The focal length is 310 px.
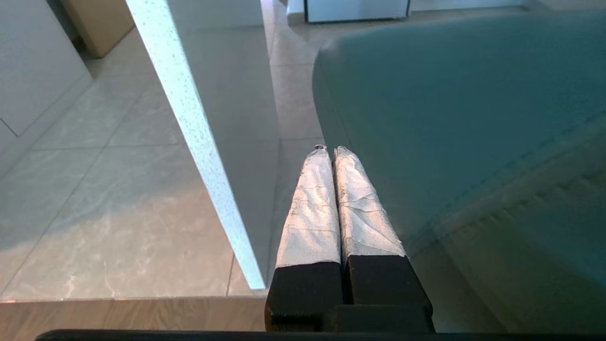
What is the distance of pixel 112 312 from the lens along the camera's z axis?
0.772 metres

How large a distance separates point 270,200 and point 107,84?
4.202ft

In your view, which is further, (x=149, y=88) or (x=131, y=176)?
(x=149, y=88)

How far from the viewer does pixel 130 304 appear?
784mm

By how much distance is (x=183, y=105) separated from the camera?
39.6cm

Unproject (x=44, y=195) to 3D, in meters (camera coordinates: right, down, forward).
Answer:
(-0.929, 0.076, 1.071)

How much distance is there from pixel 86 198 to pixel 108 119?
0.480 meters

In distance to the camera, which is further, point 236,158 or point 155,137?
point 155,137

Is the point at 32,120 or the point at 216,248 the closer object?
the point at 216,248

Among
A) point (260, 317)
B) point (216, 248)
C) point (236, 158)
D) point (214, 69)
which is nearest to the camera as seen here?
point (214, 69)

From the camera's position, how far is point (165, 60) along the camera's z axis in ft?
1.150

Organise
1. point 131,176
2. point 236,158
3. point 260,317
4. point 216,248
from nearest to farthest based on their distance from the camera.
point 236,158 → point 260,317 → point 216,248 → point 131,176

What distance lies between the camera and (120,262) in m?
0.870

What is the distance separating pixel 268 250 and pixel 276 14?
1.784 metres

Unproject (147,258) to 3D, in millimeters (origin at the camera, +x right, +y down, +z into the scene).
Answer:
(-454, 243, 872)

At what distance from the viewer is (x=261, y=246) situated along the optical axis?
0.767 meters

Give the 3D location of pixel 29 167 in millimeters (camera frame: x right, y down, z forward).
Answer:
(-1083, -26, 1180)

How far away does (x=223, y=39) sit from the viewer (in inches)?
19.51

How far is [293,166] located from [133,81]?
3.584ft

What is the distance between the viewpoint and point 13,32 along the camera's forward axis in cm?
121.2

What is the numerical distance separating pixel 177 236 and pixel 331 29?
5.080ft

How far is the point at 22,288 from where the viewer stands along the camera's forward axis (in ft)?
2.735

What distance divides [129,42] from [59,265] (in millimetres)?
1600
